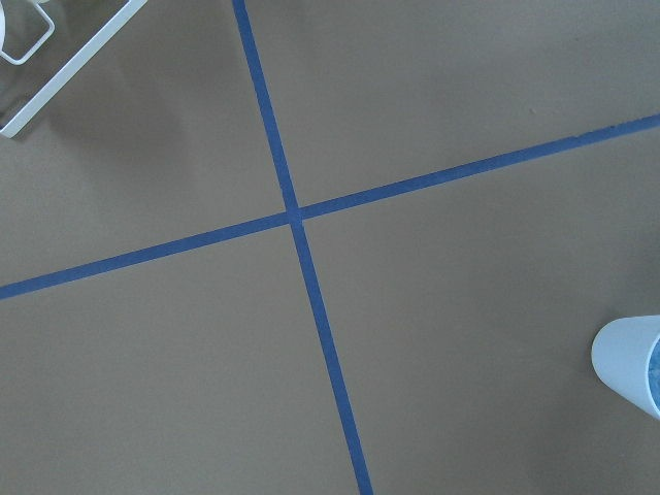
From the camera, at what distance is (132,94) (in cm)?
38.6

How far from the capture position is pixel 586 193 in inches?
14.99

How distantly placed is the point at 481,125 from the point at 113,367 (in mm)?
348

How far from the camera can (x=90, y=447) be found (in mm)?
371

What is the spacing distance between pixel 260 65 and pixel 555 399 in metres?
0.352

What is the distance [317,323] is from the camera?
376 millimetres

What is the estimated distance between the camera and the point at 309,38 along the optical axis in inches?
15.31

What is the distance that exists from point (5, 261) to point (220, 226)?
172mm

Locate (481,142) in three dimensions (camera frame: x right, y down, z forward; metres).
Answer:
(0.120, -0.086, 0.384)

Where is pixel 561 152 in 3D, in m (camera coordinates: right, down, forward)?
(0.184, -0.078, 0.383)

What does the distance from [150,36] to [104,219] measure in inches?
6.01

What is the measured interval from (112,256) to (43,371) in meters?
0.105

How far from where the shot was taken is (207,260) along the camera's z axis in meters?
0.379

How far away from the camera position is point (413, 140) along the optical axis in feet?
1.259

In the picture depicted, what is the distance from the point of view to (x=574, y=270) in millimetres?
377

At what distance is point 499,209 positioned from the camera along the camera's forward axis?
14.97 inches

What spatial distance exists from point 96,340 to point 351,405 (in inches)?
8.09

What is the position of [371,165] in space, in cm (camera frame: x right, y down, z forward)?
(3.3, -6.8, 38.3)
